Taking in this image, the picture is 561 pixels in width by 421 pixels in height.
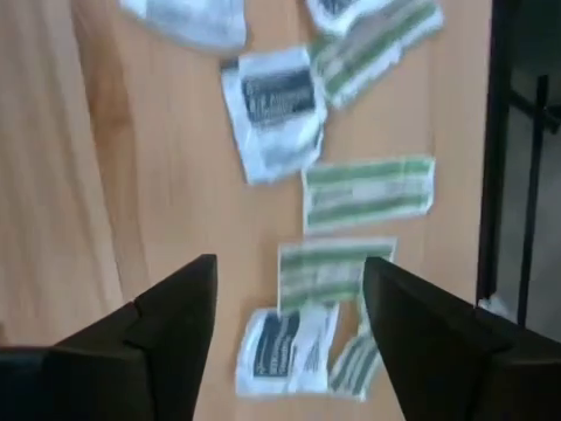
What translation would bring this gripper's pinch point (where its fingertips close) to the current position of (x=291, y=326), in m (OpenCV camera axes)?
(0.001, 0.041, 0.088)

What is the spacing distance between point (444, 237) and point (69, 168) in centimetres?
21.6

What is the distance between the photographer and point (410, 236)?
23.2cm

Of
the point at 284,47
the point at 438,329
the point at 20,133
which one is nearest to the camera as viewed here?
the point at 438,329

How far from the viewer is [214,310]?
9.5 centimetres

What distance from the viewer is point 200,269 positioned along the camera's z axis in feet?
0.31

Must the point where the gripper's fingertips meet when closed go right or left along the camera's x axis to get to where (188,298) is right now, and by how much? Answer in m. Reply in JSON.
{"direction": "left", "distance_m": 0.023}

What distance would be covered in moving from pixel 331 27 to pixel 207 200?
0.320 feet

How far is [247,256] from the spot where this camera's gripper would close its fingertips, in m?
0.07

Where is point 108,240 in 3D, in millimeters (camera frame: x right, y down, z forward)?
(-71, 12, 151)

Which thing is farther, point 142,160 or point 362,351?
point 362,351

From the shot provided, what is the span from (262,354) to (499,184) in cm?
19.6

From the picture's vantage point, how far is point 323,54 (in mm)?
180

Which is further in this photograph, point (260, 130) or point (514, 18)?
point (514, 18)

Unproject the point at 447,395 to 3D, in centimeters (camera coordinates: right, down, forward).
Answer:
(3.0, 3.4, 7.0)

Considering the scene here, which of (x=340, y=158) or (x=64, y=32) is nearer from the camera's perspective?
(x=64, y=32)

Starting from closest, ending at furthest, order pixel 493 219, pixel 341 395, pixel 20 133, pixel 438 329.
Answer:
pixel 438 329 < pixel 20 133 < pixel 341 395 < pixel 493 219

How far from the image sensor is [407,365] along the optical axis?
0.273 ft

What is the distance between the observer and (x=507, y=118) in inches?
10.02

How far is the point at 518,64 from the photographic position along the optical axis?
0.816 ft

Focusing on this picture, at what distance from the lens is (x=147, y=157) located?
0.501 feet

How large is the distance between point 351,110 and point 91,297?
0.15 m

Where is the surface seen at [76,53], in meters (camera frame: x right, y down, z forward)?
(-0.075, -0.058, 0.135)

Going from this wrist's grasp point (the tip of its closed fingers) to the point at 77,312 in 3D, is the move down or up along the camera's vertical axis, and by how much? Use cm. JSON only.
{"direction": "down", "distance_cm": 2.2}

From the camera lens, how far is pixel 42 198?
137 millimetres

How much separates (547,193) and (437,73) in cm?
189.0

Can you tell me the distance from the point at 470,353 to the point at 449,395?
11mm
